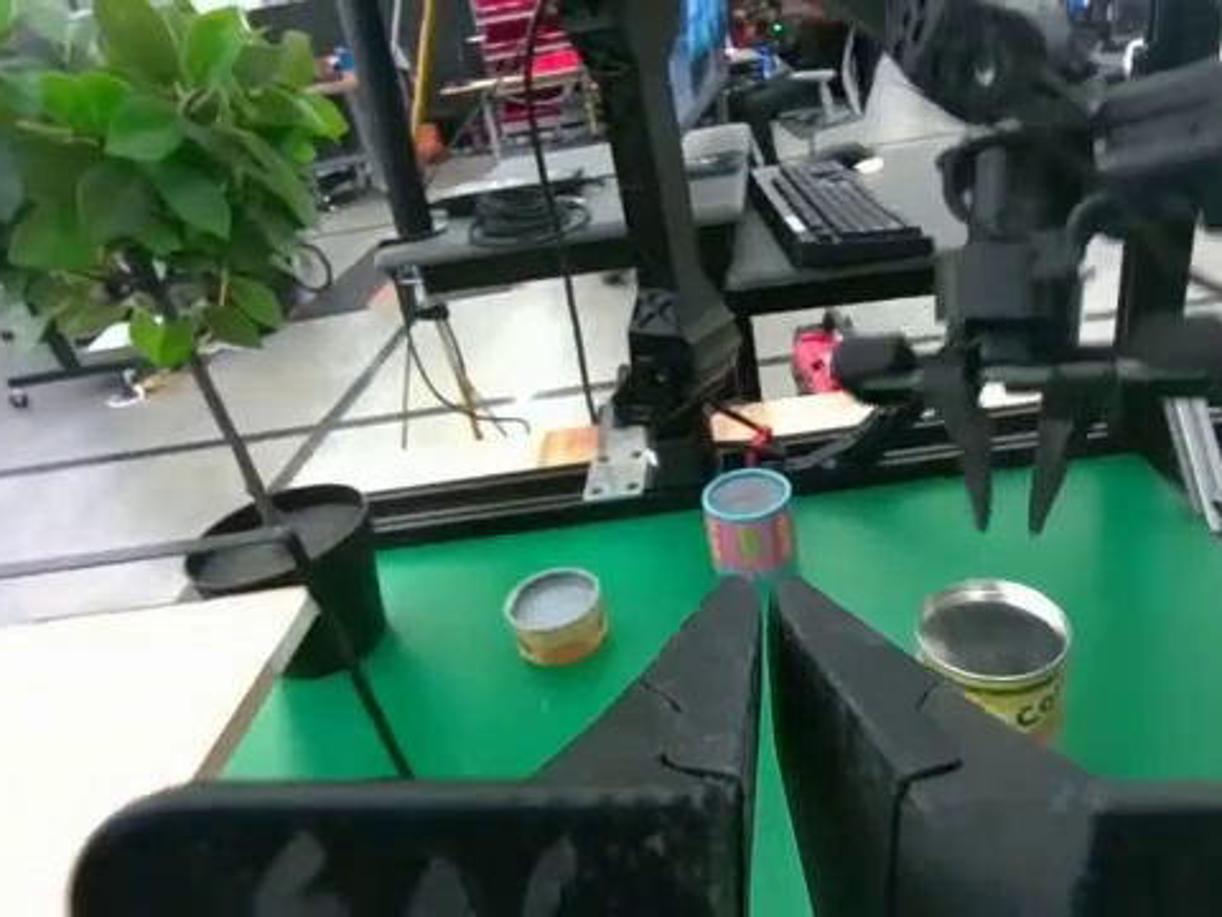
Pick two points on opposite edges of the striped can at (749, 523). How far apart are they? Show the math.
Physical size ≈ 5.7 cm
Opposite edges: (707, 527), (791, 520)
Apparent size = √((791 - 707)² + (527 - 520)²) = 84 px
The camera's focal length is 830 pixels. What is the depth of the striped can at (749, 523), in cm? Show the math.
Distance from the camera = focal length · physical size / apparent size = 830 · 5.7 / 84 = 56.3 cm
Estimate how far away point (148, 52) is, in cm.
34.1
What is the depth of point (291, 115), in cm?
42.2
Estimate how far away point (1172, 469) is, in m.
0.61
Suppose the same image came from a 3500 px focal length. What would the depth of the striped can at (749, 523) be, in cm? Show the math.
Distance from the camera = focal length · physical size / apparent size = 3500 · 5.7 / 84 = 237.5 cm
